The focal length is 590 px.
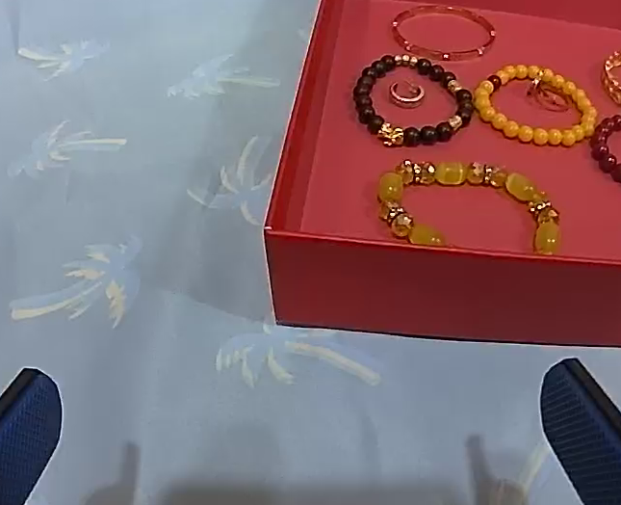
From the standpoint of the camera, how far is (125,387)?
0.190 meters

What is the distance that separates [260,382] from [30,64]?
9.69 inches

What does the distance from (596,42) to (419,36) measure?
0.114 meters

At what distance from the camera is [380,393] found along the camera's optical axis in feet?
0.615

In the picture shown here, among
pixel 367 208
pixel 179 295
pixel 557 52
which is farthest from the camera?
pixel 557 52

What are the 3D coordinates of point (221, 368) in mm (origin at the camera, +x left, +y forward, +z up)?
(29, 194, -39)

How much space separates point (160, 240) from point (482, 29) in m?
0.225

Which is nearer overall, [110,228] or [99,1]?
[110,228]

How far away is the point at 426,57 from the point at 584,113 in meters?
0.091

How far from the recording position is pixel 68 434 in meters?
0.178

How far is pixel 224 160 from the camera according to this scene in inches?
10.08

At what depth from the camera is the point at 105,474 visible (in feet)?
0.557

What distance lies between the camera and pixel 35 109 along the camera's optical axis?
28.5 centimetres

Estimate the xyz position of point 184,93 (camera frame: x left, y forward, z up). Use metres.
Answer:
(0.064, 0.287, 0.079)

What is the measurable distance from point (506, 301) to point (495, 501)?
6.2cm

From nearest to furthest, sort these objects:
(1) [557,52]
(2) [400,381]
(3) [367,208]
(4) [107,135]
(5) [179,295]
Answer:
(2) [400,381] → (5) [179,295] → (3) [367,208] → (4) [107,135] → (1) [557,52]

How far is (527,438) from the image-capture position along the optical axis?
0.175 metres

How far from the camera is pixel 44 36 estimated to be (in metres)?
0.321

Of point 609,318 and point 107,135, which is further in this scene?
point 107,135

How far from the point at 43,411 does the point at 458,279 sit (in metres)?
0.117

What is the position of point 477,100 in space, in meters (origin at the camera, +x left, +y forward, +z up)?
(-0.081, 0.272, 0.072)

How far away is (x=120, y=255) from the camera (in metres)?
0.224
